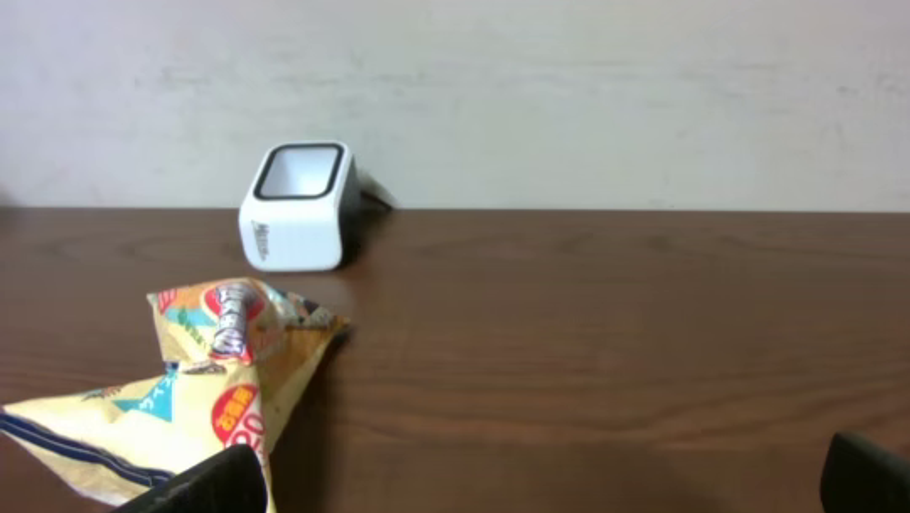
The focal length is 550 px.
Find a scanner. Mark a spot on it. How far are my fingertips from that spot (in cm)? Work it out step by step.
Where the fingertips would meet: at (533, 494), depth: about 9.5 cm
Scanner: at (299, 206), depth: about 47.4 cm
Ahead = object depth - fingertip depth = 47.4 - 9.5 = 37.9 cm
Right of the fingertips: about -20.4 cm
Down from the fingertips: about -11.0 cm
Distance = sqrt(ahead^2 + right^2 + down^2) = sqrt(37.9^2 + (-20.4)^2 + (-11.0)^2) = 44.4 cm
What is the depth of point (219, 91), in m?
0.568
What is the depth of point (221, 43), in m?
0.544
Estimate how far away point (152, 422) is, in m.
0.229
